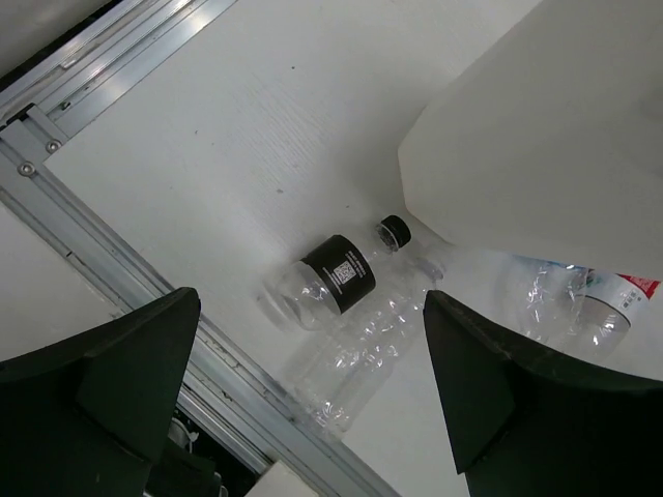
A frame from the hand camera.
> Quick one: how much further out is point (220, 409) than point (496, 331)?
285 millimetres
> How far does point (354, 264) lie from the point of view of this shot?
352 millimetres
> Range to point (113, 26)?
362 millimetres
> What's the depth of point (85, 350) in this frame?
88 millimetres
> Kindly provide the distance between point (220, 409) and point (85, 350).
327 millimetres
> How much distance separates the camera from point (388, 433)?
429 millimetres
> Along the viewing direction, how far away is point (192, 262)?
373 millimetres
